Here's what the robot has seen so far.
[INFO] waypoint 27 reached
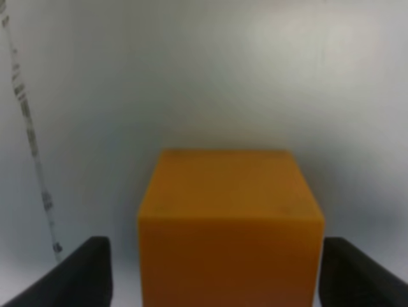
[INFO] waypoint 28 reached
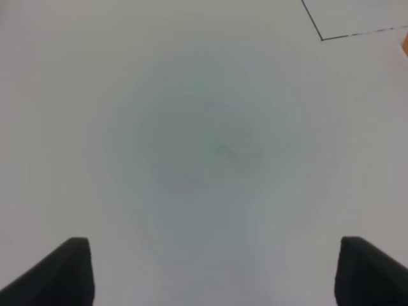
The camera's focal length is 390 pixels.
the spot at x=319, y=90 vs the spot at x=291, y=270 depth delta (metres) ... 0.116
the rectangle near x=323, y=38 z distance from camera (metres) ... 0.504
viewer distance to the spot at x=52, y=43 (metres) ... 0.542
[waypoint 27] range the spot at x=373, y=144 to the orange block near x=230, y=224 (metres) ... 0.059
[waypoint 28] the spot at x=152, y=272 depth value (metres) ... 0.346
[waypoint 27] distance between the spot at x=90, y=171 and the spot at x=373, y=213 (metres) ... 0.096
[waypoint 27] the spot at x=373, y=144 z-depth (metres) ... 0.121
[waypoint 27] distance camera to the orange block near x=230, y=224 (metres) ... 0.090
